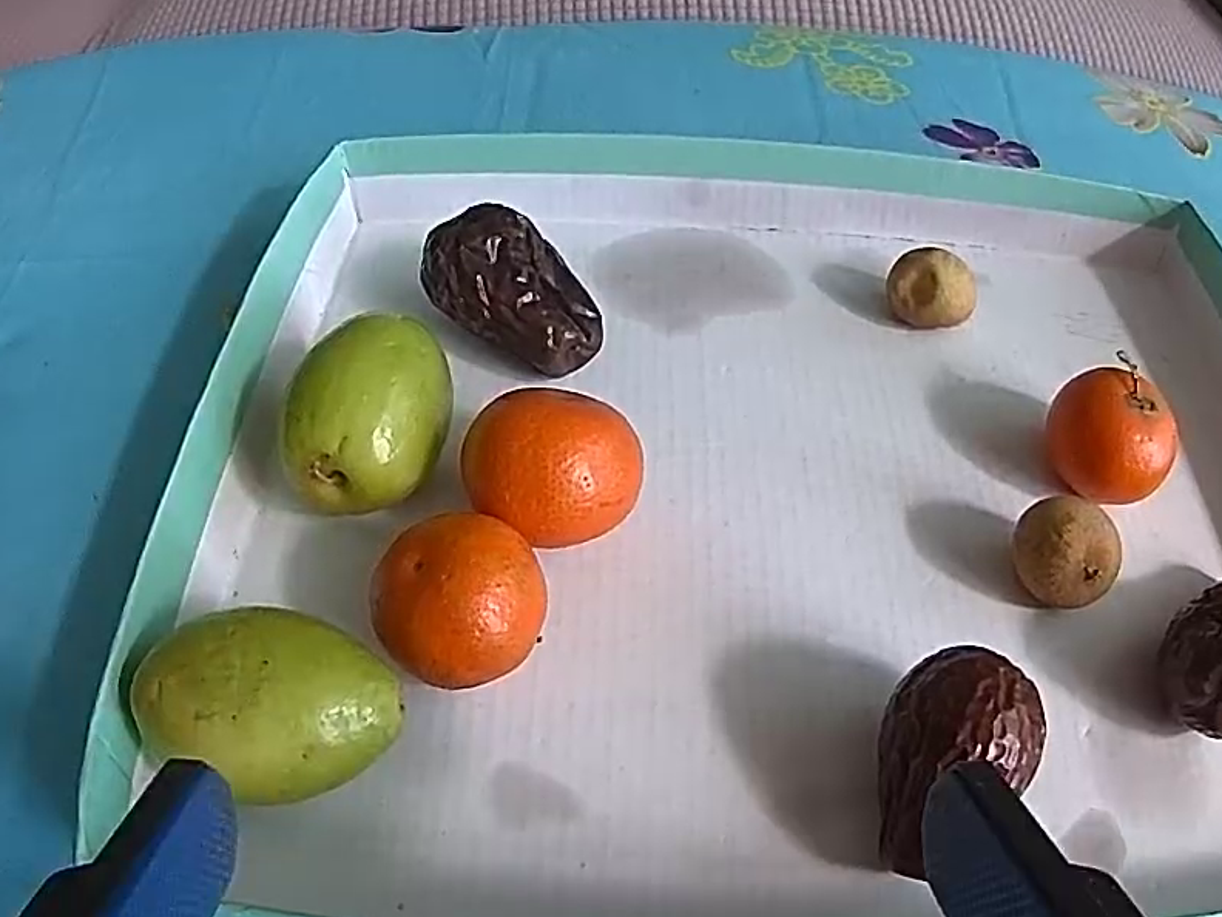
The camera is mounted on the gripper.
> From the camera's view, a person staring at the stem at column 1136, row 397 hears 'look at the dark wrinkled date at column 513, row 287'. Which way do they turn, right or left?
left
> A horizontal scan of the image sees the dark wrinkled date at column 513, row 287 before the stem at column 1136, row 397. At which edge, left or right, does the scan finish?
right
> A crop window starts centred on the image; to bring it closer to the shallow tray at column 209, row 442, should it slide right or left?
left
